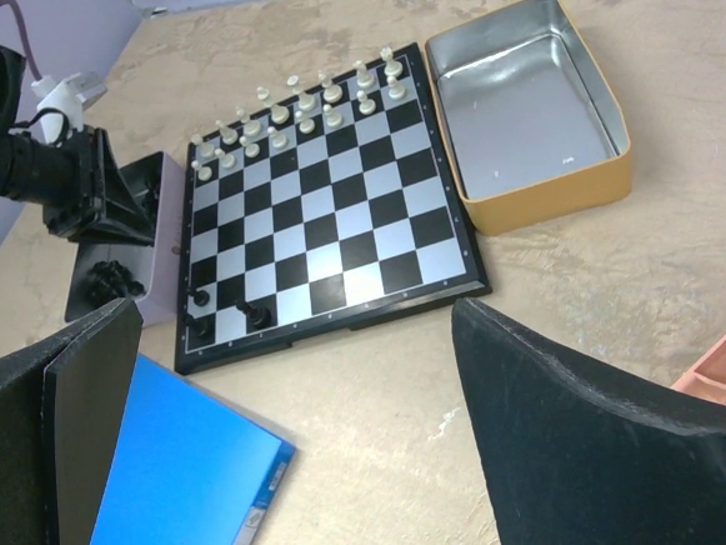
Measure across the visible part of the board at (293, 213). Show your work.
Actual size ≈ 27.3 cm
Edges: (181, 247), (449, 168)
Size in pixels = √((449 − 181)² + (247 − 168)²) = 279 px
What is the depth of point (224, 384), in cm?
47.4
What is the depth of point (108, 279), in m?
0.593
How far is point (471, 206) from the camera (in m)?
0.393
